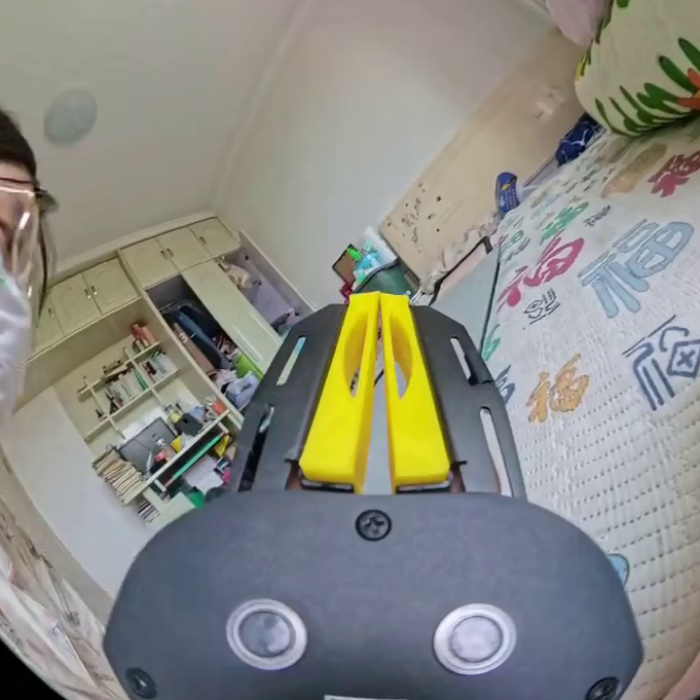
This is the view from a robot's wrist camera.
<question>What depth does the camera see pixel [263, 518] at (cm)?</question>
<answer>Approx. 5.0 cm.</answer>
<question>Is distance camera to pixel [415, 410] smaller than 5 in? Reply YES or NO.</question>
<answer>YES.</answer>
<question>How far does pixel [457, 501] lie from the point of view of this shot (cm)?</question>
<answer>Approx. 5.0 cm.</answer>
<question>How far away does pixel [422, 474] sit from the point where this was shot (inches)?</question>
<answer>Approx. 2.4 in.</answer>
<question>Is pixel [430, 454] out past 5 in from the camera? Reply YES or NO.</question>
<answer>NO.</answer>
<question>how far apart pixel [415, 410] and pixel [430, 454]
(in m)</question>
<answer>Approx. 0.013 m.</answer>
